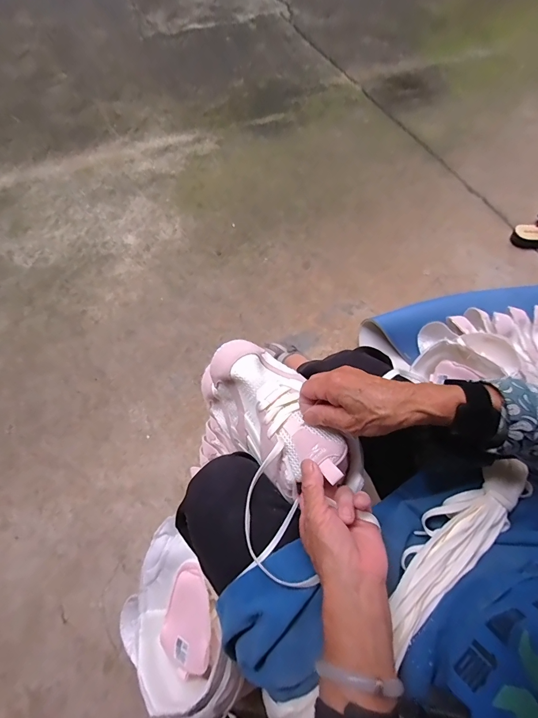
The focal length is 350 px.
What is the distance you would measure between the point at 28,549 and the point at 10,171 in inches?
58.56

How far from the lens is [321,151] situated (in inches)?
58.41

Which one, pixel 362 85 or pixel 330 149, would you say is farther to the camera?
pixel 362 85

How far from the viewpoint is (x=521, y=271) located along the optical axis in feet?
3.552

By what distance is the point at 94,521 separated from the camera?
76.1 centimetres

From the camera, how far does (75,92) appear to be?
5.968 ft

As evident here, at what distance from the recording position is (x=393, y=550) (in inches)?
14.48

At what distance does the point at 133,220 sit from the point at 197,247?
0.294 meters

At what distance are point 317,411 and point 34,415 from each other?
837 millimetres

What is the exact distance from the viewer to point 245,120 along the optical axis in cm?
162.7

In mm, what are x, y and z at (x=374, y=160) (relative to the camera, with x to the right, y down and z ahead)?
(432, -809, 1431)

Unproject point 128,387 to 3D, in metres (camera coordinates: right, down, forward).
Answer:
(-0.369, 0.076, 0.920)

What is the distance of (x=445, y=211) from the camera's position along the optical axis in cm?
122.1

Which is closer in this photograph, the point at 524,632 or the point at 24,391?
the point at 524,632

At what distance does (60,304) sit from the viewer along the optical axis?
3.505ft

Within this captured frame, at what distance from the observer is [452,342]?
0.718m

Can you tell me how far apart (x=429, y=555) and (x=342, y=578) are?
118 mm

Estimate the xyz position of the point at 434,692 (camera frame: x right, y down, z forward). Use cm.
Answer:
(12.4, 25.0, 26.2)

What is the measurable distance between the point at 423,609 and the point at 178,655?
0.324 metres

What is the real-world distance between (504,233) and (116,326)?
125.3 cm

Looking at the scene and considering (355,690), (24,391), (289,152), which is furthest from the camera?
(289,152)

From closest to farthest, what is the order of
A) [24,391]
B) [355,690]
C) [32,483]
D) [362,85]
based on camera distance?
1. [355,690]
2. [32,483]
3. [24,391]
4. [362,85]

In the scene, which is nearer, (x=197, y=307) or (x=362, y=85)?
(x=197, y=307)
